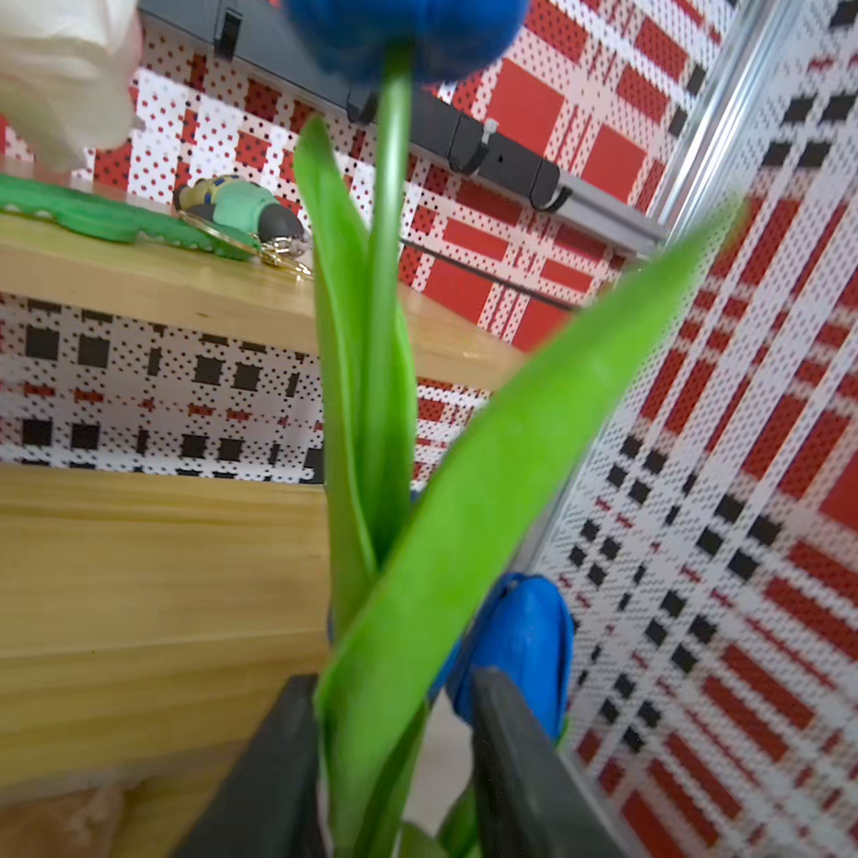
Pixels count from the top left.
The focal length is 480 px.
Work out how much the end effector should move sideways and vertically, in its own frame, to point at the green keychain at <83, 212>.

Left: 9 cm; up: 8 cm.

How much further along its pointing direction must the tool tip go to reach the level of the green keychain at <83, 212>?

8 cm.

